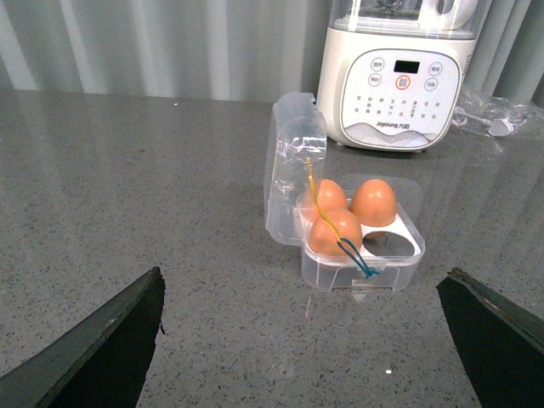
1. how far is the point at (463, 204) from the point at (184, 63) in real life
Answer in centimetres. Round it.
60
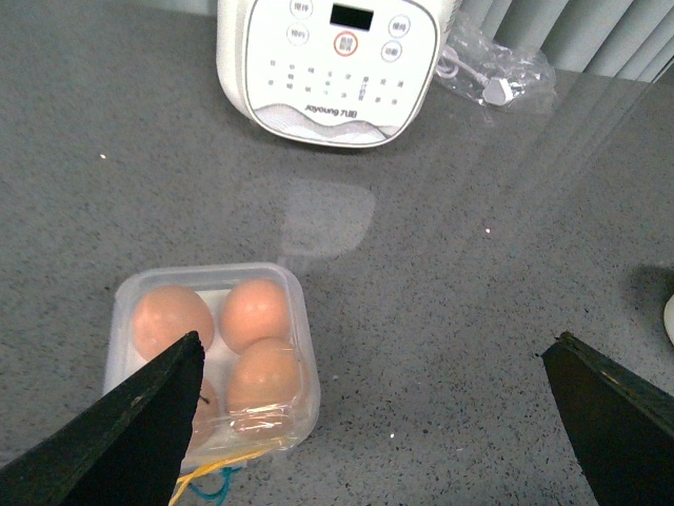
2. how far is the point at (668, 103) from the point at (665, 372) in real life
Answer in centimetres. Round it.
58
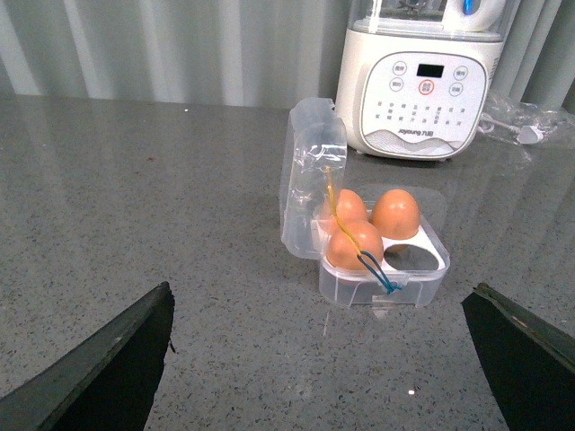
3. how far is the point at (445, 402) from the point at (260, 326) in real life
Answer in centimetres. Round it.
13
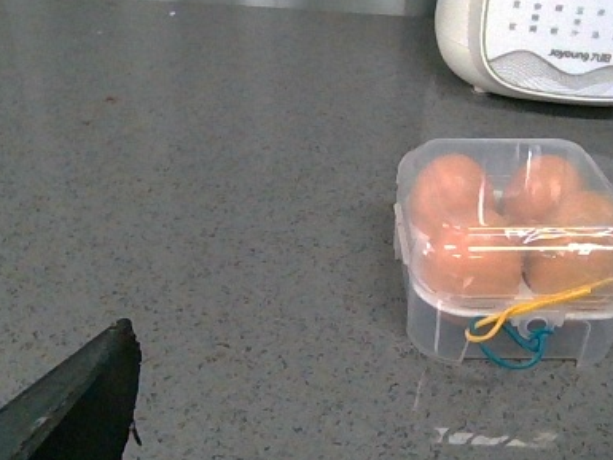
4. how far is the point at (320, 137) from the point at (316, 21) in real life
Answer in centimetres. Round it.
31
